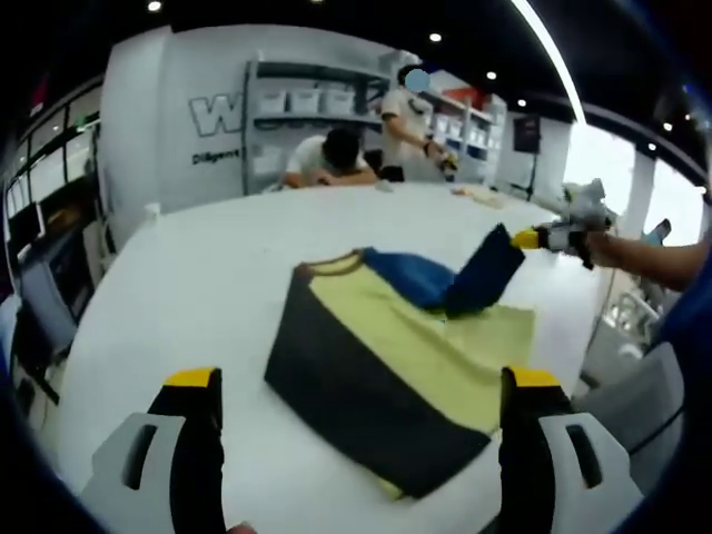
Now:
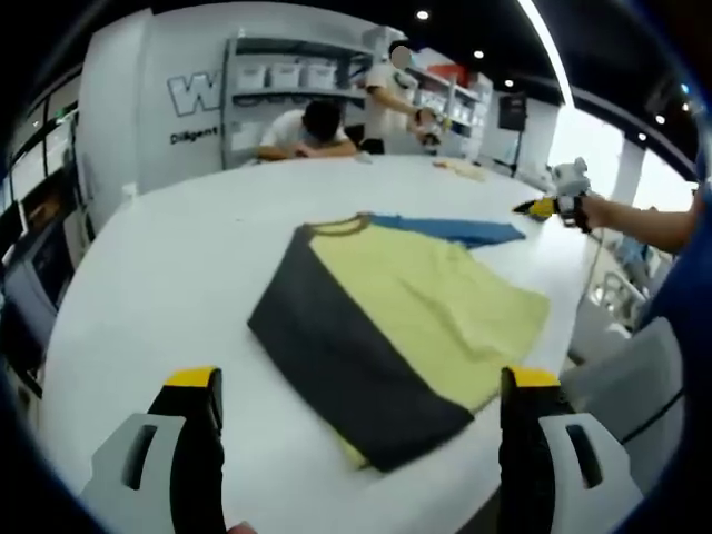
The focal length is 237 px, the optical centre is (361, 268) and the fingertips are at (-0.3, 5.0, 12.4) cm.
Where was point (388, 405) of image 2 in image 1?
[408, 432]
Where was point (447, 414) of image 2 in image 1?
[466, 439]
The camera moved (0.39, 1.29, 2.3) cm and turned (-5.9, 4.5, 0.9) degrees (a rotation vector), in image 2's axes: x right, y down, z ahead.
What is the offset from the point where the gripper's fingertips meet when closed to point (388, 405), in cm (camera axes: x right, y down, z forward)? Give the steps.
In image 1: (408, 432)
Lens distortion: too large to triangulate
Depth by eye ≈ 18.9 cm
Right of the camera ≈ 2.5 cm
Down from the camera ≈ 12.5 cm
Offset = (right, down, depth) − fingertips = (2.5, 12.5, 18.9) − (-0.3, 5.0, 12.4) = (2.8, 7.5, 6.5) cm
Between the fingers? no
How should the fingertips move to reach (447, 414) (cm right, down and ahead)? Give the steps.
In image 1: (466, 439)
Lens distortion: too large to triangulate
Depth by eye ≈ 17.8 cm
Right of the camera ≈ 7.9 cm
Down from the camera ≈ 13.5 cm
Offset = (right, down, depth) − fingertips = (7.9, 13.5, 17.8) − (-0.3, 5.0, 12.4) = (8.2, 8.5, 5.4) cm
Between the fingers? no
